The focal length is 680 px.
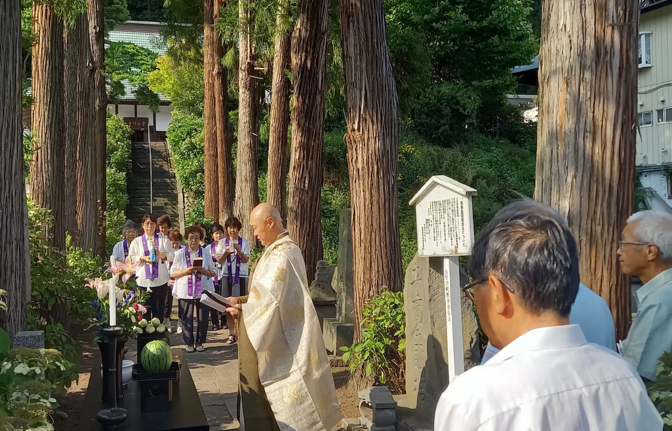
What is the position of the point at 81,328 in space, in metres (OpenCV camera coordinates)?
(-4.37, 1.95, 11.64)

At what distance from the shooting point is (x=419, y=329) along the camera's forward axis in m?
5.99

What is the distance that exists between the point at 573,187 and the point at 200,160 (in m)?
25.8

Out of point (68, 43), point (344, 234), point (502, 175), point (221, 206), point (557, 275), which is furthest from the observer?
point (502, 175)

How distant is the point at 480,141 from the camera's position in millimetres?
26141

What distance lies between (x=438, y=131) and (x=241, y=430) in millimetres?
21292

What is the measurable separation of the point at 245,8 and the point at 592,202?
12261 mm

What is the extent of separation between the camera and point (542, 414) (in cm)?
142

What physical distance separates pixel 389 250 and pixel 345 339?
7.14ft

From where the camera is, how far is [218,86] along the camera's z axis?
1884 centimetres

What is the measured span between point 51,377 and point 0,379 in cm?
183

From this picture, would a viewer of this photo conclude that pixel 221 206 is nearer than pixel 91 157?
No

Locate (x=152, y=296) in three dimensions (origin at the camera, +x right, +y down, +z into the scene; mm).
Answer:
(-2953, 1307, 10891)

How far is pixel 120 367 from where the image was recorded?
171 inches

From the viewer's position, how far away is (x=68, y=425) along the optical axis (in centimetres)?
646

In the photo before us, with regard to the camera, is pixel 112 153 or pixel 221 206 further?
pixel 112 153

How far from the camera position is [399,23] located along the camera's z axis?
26656mm

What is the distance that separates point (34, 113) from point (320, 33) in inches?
186

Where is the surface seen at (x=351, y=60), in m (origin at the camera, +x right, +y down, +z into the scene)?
(0.17, -1.70, 7.47)

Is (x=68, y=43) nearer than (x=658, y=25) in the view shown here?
Yes

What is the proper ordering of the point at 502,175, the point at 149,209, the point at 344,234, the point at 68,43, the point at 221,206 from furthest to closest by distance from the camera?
the point at 149,209, the point at 502,175, the point at 221,206, the point at 68,43, the point at 344,234

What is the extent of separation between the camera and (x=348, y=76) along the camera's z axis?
7.52 metres

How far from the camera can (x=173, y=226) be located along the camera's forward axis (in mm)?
26750
